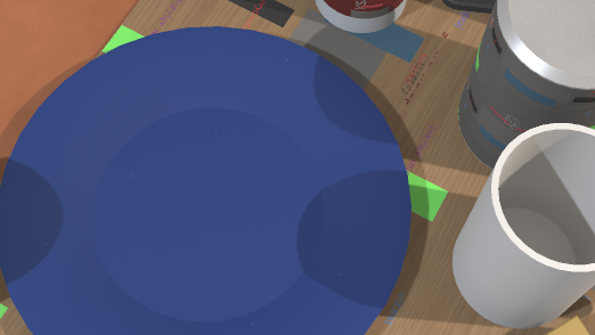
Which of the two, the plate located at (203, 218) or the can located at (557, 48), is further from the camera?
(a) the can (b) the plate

(b) the plate

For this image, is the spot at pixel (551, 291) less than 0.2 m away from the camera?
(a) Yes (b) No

(b) No

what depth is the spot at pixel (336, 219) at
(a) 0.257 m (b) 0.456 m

(b) 0.456 m

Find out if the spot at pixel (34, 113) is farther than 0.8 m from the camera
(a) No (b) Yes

(a) No

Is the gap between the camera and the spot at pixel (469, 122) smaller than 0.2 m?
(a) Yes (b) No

(b) No

